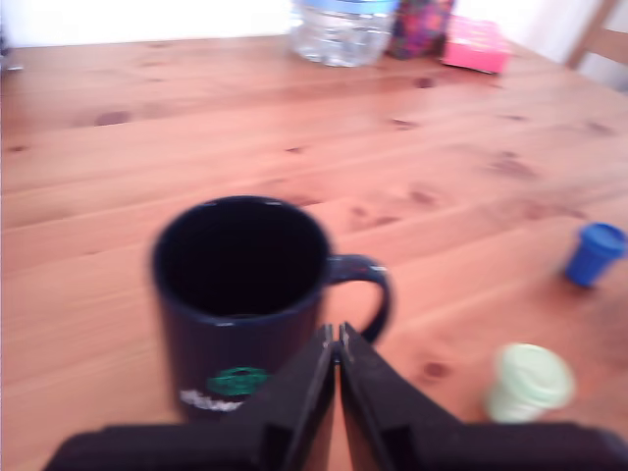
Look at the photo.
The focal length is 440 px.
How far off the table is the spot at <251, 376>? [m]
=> 0.056 m.
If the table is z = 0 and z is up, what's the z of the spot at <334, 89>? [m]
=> 0.000 m.
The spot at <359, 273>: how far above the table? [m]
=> 0.083 m.
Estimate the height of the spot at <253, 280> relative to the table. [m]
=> 0.041 m.
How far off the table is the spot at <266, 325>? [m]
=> 0.095 m.
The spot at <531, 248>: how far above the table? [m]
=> 0.000 m.
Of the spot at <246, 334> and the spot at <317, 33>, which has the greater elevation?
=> The spot at <246, 334>.
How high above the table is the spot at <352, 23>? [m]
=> 0.061 m.
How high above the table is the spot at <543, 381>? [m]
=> 0.043 m.
